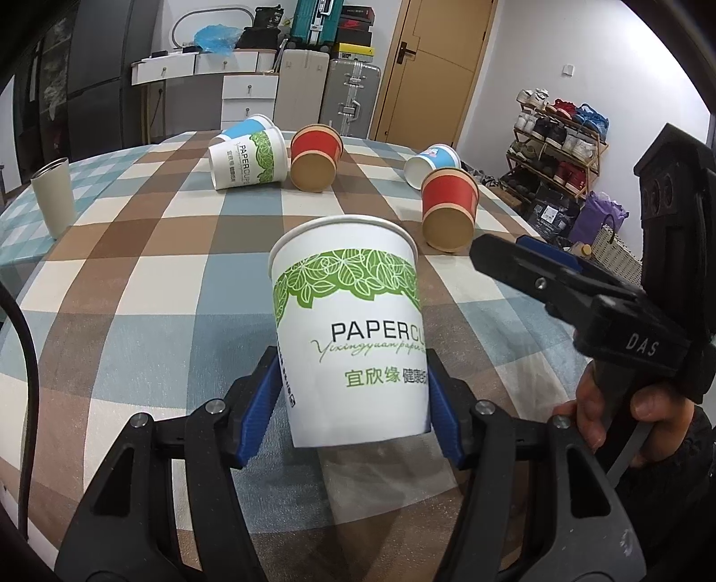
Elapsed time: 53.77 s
> Can you tell how far the checked tablecloth at column 156, row 278 is from the camera in centimeters? Return JSON.
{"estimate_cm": 18.1}
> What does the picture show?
A gripper holds a white and green paper cup above a table with a checked cloth, with more cups lying and standing behind it.
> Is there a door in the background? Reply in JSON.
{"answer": "yes"}
> From where the camera is, is pixel column 156, row 175 the more distant one compared to pixel column 167, row 339? Return JSON.
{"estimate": true}
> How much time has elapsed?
The elapsed time is 53.77 s.
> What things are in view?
In view are paper cups, a gripper, a hand, a checked tablecloth, suitcases, a door, drawers and a rack of shoes.
> How much distance lies between the checked tablecloth at column 156, row 278 and pixel column 248, row 251, point to point in centimeters? Return JSON.
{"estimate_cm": 8.6}
